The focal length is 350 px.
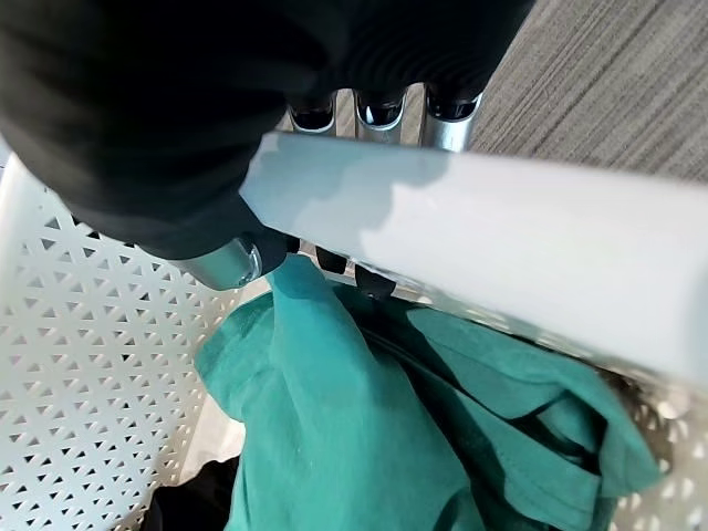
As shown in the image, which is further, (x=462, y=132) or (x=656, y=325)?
(x=462, y=132)

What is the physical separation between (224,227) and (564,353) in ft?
0.357

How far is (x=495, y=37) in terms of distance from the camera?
69mm

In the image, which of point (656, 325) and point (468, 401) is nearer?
point (656, 325)

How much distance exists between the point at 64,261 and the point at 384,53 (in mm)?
173

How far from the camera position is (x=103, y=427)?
21.9 centimetres

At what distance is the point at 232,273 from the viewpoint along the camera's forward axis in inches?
3.92

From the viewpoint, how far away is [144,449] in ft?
0.820

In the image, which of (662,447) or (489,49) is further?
(662,447)

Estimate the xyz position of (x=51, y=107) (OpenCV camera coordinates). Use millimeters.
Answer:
(-36, -22, 45)

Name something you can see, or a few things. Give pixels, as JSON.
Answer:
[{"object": "teal garment", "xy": [354, 433]}]

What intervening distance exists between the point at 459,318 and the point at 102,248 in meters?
0.173

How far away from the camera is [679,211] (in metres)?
0.044

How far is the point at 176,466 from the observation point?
28.9 cm

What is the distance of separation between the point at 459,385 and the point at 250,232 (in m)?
0.098

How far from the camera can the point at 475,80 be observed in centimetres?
8.5

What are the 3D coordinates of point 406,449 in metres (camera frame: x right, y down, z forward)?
(0.022, 0.054, 0.112)

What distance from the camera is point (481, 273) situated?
6.3 cm
